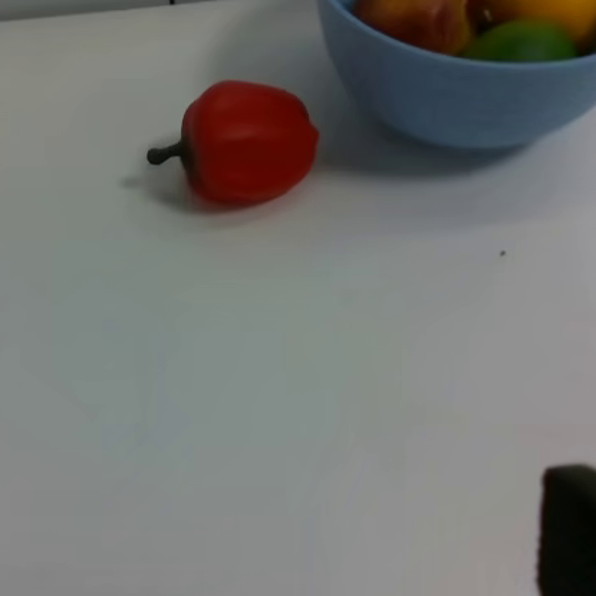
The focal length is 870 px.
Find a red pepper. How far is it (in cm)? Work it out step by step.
Position in the image: (247, 140)
Opposite edges: (197, 196), (289, 93)
Apparent size = √((289 − 197)² + (196 − 93)²) = 138 px
Real size ≈ 7.8 cm
Distance from the camera = focal length × real size / apparent size = 870 × 7.8 / 138 = 49.2 cm
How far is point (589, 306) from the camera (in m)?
0.463
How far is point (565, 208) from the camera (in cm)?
51.2
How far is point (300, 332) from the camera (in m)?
0.451
